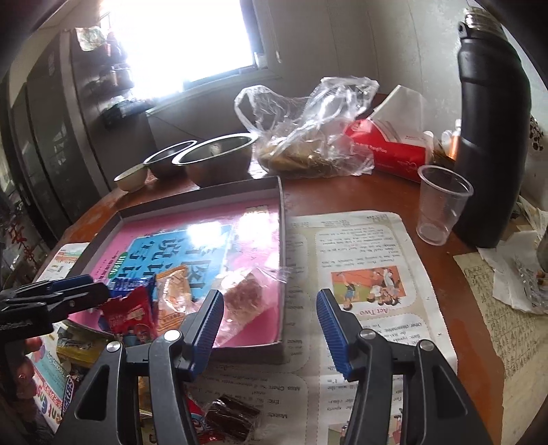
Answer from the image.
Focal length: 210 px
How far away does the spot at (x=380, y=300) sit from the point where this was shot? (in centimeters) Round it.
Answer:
16
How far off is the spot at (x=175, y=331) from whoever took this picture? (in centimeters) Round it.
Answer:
7
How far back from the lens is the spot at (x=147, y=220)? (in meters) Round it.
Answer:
0.31
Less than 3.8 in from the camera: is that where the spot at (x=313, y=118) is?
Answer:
no
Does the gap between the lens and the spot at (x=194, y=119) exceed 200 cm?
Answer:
no
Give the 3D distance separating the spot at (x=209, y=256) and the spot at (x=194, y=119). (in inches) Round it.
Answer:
51
